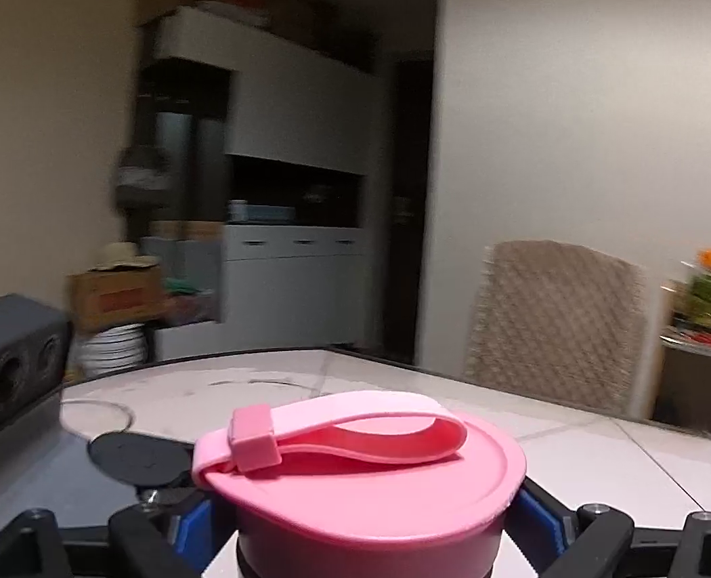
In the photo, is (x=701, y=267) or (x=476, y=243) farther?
(x=476, y=243)

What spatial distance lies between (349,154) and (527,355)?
2199mm

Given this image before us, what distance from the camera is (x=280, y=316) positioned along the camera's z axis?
108.98 inches

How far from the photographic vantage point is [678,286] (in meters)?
1.064

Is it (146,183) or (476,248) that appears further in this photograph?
(146,183)

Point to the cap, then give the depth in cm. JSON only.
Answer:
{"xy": [367, 518], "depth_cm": 10.6}

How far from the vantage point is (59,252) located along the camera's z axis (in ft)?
6.673

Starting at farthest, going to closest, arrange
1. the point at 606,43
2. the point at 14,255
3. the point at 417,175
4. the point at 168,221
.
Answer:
1. the point at 417,175
2. the point at 168,221
3. the point at 14,255
4. the point at 606,43

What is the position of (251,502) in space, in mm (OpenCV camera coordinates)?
(-25, 49, 110)

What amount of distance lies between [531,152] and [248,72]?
162.4 centimetres

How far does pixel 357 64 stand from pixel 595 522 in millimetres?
3358

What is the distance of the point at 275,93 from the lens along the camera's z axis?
2537 mm

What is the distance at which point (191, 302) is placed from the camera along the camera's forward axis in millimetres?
2295

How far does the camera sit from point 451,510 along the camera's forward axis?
0.110 m

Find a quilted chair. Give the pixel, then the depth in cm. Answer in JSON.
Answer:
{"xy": [556, 314], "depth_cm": 118.1}

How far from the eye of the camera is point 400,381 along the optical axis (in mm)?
656

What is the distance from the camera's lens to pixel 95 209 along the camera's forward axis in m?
2.168

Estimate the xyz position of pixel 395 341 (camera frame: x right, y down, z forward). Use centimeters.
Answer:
(26.4, 35.1, 336.2)

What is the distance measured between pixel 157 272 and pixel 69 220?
51.8 centimetres
